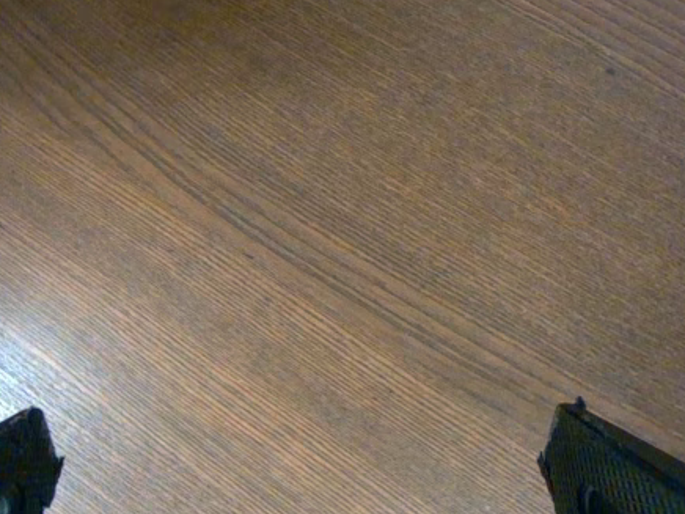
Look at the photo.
Q1. Could you work out the distance between pixel (54,98) and pixel (478,132)?
A) 614 mm
B) 132 mm
C) 368 mm
D) 221 mm
A1. D

Q2. Could you work out the distance between pixel (5,18) and pixel (84,257)?
A) 146 mm
B) 309 mm
A2. A

Q3. Could you work out the distance between pixel (283,77) and pixel (253,110)?
A) 3 mm
B) 6 mm
C) 23 mm
D) 11 mm
A3. C

Q4. Tell me the distance from the camera to pixel (253,110).
A) 182 mm
B) 256 mm
A4. B

Q5. What's the depth of pixel (418,156) in this frame?
A) 251 mm
B) 498 mm
A5. A

Q6. Find the distance between pixel (5,18) and the camera.
A) 148 mm
B) 82 mm
C) 267 mm
A6. C

Q7. How far back from the lens is pixel (84,257)?
A) 806 mm
B) 249 mm
C) 448 mm
A7. B

